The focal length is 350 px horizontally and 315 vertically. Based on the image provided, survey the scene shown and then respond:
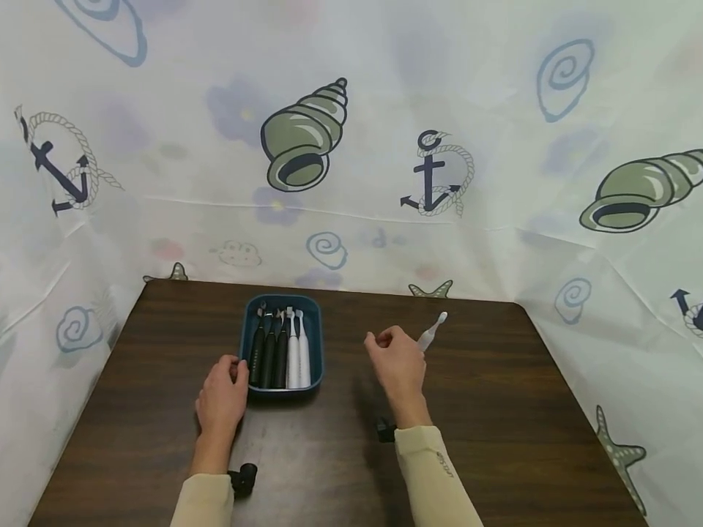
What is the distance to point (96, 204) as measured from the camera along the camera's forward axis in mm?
612

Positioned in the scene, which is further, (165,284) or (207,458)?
(165,284)

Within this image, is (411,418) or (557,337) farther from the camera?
(557,337)

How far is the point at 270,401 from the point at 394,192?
0.514 m

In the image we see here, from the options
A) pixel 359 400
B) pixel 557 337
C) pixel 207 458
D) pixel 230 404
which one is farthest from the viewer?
pixel 557 337

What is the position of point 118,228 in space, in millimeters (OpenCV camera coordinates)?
(-465, -78, 687)

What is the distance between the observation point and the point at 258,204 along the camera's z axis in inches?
28.06

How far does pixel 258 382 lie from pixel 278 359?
0.211 feet

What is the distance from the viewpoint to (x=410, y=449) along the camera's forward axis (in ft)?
1.590

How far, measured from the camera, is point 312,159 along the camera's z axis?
2.088ft

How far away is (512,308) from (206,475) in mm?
890

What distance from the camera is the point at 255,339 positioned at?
0.729 metres

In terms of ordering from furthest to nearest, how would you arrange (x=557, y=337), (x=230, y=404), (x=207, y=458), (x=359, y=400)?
(x=557, y=337) > (x=359, y=400) > (x=230, y=404) > (x=207, y=458)

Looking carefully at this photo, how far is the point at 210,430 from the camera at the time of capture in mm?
527

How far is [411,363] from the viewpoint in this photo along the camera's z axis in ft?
1.893

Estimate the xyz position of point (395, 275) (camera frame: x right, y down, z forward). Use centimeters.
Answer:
(11.4, 3.5, 92.0)

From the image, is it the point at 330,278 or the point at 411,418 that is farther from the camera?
the point at 330,278

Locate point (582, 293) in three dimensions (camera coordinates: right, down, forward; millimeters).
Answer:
(527, 77, 827)

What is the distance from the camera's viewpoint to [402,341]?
1.980ft

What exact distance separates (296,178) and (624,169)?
25.70 inches

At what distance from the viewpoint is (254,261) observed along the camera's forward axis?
2.724ft

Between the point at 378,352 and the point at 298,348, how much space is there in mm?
216

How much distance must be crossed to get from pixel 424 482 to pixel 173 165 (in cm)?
69.0
